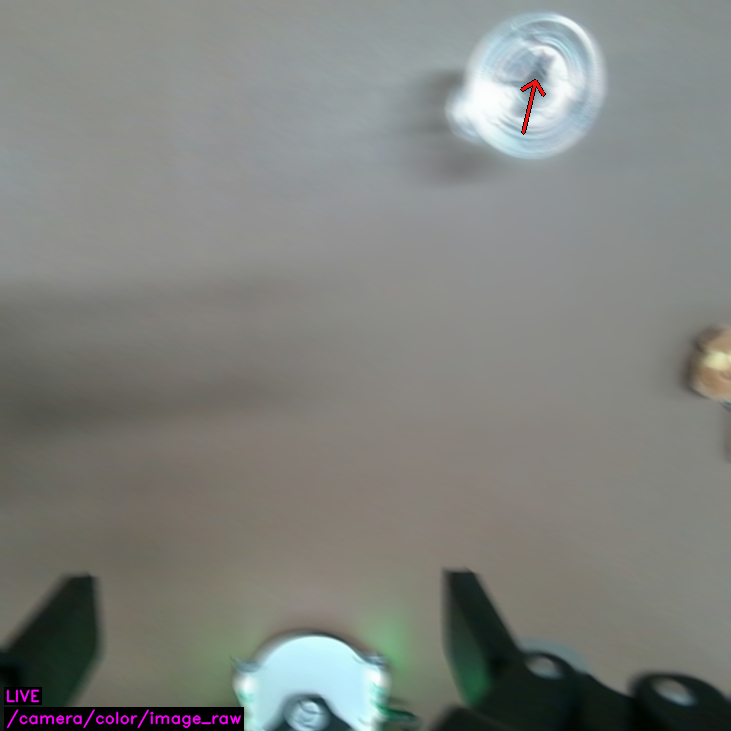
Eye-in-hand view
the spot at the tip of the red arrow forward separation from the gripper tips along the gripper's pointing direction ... 0.279 m
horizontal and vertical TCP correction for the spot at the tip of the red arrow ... 0.173 m right, 0.233 m up
